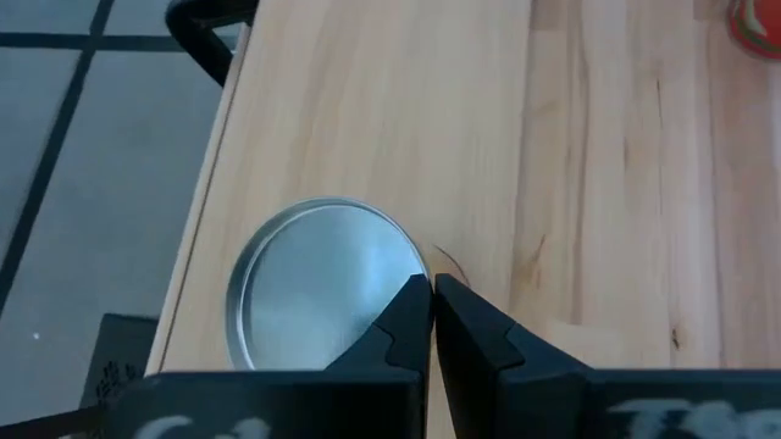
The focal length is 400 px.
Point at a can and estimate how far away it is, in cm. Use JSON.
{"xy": [330, 260], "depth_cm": 13.2}
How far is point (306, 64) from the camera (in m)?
0.267
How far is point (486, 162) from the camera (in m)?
0.229
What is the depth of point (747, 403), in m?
0.036
